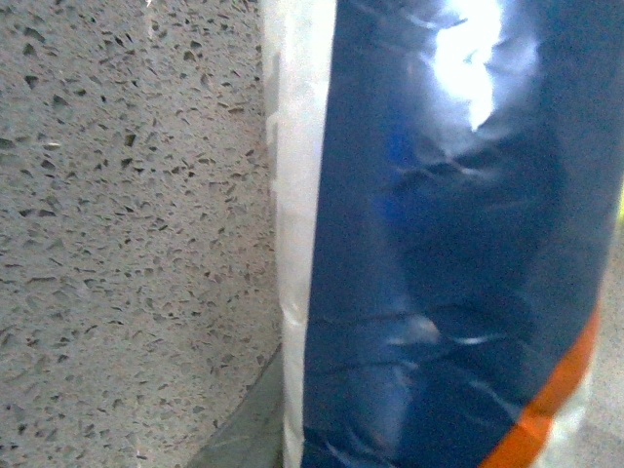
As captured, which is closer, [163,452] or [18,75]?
[18,75]

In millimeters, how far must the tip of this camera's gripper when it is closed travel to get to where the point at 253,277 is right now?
31

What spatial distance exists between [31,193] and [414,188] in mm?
82

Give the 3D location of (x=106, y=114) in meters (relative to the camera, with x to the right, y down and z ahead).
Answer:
(-0.048, -0.029, 0.091)

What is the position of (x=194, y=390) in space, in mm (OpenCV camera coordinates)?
(-33, 43, 110)

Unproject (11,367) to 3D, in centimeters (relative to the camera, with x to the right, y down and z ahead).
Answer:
(-6.7, 2.9, 8.6)

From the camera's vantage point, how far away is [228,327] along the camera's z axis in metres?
0.113

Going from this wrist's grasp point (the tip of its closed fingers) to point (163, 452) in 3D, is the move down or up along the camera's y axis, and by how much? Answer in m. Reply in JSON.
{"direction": "down", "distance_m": 0.037}

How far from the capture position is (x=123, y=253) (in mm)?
96

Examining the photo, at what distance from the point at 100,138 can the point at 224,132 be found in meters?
0.031

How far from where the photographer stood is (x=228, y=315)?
0.112 metres

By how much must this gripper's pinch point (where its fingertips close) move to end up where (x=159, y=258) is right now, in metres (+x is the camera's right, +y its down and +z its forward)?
(-0.048, -0.017, 0.000)

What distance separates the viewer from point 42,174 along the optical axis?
0.085m

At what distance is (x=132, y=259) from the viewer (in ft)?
0.318

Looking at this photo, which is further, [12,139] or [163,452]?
[163,452]

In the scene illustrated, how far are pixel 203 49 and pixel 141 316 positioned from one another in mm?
72

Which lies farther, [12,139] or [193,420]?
[193,420]

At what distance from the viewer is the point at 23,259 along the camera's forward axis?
0.278 feet

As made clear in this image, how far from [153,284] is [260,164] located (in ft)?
0.145

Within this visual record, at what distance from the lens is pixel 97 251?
93 millimetres

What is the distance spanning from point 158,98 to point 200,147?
0.050 ft

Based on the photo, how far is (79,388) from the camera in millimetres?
94

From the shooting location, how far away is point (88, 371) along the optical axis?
3.71 inches
